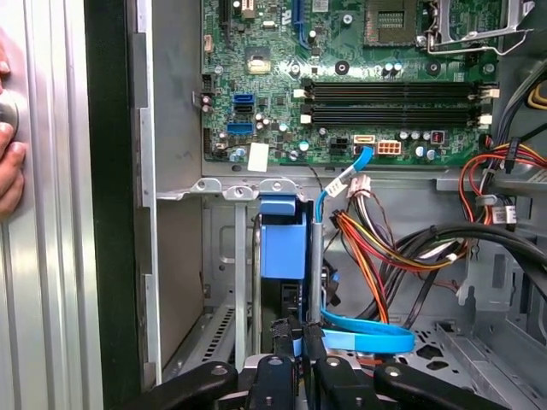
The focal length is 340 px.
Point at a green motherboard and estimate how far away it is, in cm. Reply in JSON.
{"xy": [278, 55], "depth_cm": 29.2}
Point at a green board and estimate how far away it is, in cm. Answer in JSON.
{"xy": [340, 42], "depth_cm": 28.7}
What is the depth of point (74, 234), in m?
0.346
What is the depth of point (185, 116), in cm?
26.8
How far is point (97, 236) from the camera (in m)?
0.154
